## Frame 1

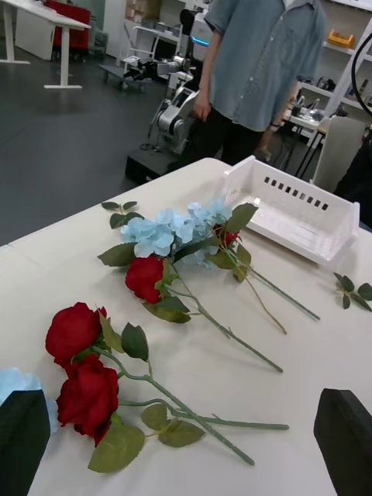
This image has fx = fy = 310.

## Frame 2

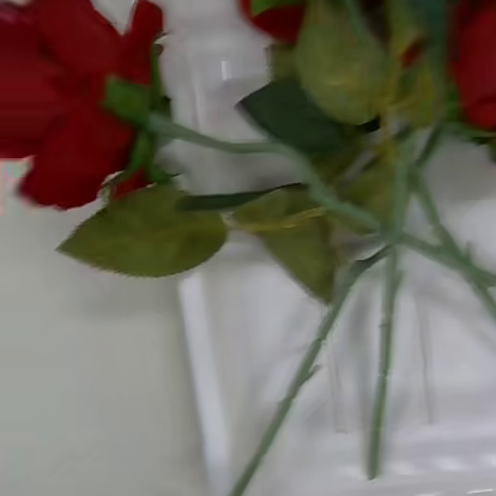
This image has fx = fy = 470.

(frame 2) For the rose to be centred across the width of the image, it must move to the right.
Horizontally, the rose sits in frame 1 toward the left.
